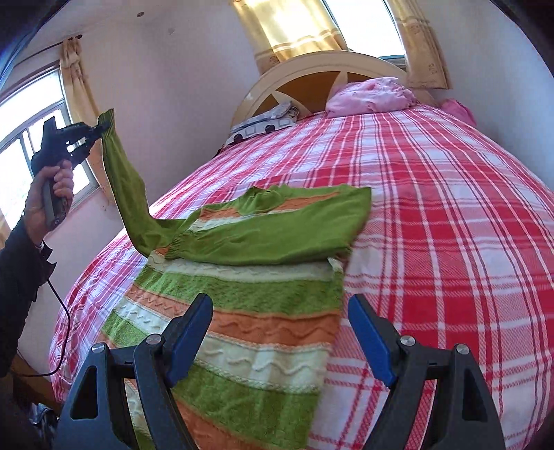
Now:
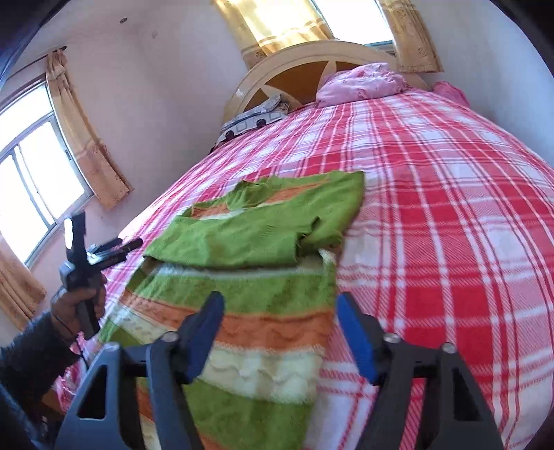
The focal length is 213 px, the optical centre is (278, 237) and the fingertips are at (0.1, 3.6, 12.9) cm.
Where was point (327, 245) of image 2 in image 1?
[335, 254]
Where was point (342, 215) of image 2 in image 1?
[350, 228]
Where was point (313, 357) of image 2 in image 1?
[321, 353]
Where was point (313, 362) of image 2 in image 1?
[321, 357]
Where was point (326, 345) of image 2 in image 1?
[333, 342]
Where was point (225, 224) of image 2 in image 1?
[235, 228]
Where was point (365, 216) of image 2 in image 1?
[370, 230]
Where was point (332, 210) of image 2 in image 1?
[340, 222]
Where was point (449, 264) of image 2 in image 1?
[444, 277]
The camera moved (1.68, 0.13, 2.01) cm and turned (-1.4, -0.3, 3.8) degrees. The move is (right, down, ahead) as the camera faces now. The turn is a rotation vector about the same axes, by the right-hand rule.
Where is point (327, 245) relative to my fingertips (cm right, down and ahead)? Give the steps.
Match in image 1: (335, 254)
Lens distortion: too large to triangulate
Depth by eye ≈ 20.8 cm
Right of the camera = (x - centre x) * depth / focal length = (327 - 278) * 20.8 / 213 = 4.8 cm
Down from the camera = (y - centre y) * depth / focal length = (245 - 237) * 20.8 / 213 = 0.8 cm
Offset = (right, down, depth) - fingertips = (4.8, 0.8, 20.8) - (0.1, 3.6, 12.9) = (4.7, -2.8, 7.9) cm
Would closing now pinch that exact spot? no
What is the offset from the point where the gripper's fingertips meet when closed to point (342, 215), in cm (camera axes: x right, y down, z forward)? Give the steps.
Match in image 1: (350, 228)
Lens distortion: small
Corrected for the turn = (350, 228) rotated by (1.4, 0.3, -3.8) degrees = (350, 218)
Parallax in x = 350 - 342 = 8 px, too small to triangulate
Depth by eye ≈ 23.3 cm
Right of the camera ≈ 7.3 cm
Down from the camera ≈ -2.5 cm
Offset = (right, down, depth) - fingertips = (7.3, -2.5, 23.3) - (0.1, 3.6, 12.9) = (7.2, -6.1, 10.4) cm
Would closing now pinch that exact spot? no
